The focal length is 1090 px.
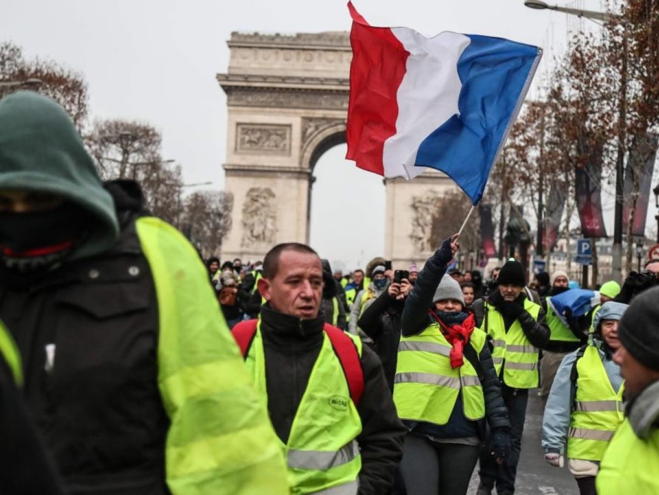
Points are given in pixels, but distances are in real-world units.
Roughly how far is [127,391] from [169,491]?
0.21m

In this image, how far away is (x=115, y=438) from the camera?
2.11 meters

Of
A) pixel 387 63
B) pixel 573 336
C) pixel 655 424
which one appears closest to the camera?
pixel 655 424

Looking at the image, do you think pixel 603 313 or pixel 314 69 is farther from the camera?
pixel 314 69

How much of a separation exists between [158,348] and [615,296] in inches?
296

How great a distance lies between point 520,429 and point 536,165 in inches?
1203

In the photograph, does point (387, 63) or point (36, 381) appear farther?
point (387, 63)

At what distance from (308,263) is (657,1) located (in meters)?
17.5

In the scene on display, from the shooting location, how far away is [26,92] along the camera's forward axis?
7.02 feet

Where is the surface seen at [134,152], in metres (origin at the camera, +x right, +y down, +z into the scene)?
(-8.56, -4.15, 47.88)

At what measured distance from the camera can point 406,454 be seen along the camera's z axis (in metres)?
5.95

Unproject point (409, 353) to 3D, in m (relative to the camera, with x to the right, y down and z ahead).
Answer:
(0.44, 0.58, 6.03)

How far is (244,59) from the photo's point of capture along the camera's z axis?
5372 cm

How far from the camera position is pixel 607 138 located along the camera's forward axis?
22.9 meters

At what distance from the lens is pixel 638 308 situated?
8.63ft

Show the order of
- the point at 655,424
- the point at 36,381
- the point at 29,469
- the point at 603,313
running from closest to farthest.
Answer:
1. the point at 29,469
2. the point at 36,381
3. the point at 655,424
4. the point at 603,313

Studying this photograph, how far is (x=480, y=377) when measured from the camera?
239 inches

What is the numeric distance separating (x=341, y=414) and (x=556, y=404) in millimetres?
2363

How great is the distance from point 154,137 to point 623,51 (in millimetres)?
32344

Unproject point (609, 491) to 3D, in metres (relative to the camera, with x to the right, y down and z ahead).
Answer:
(0.67, 0.58, 2.61)

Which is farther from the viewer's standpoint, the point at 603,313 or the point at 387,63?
the point at 387,63

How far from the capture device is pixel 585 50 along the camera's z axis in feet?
79.4

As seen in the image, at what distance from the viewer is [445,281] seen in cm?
635
